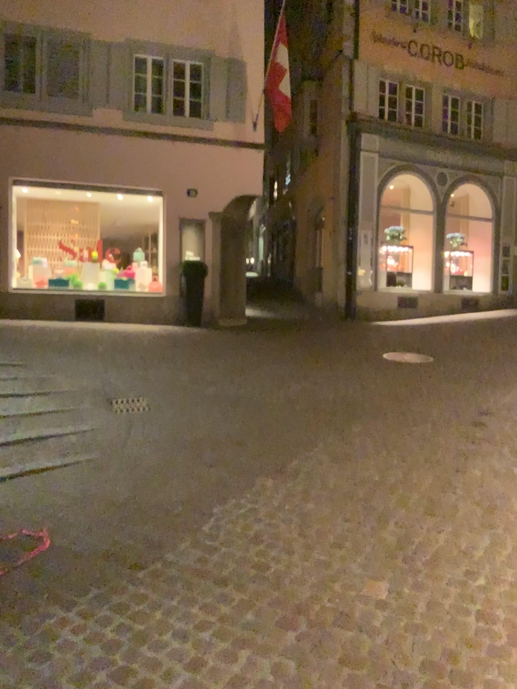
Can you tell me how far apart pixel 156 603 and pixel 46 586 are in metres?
0.56

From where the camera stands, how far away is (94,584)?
9.12 ft

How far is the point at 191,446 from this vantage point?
15.2 feet

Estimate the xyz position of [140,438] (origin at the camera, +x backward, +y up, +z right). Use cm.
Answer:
(-478, -84, -97)

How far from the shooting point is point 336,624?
247 cm

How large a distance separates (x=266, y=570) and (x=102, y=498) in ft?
4.35

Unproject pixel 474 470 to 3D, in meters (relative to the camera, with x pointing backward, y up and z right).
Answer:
(-4.14, -0.96, 1.55)

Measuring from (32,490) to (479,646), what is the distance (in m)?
2.79

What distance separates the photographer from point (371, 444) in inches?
187

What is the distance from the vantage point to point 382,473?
13.6 feet

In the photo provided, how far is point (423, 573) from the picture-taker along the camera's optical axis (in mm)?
2848

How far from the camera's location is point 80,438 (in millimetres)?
4738

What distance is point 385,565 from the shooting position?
2928 mm

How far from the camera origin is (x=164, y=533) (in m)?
3.28

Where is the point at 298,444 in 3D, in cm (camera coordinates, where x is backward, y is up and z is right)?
(-475, -88, 34)

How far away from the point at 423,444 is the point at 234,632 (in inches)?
106

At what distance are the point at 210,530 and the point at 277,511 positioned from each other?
0.47 meters
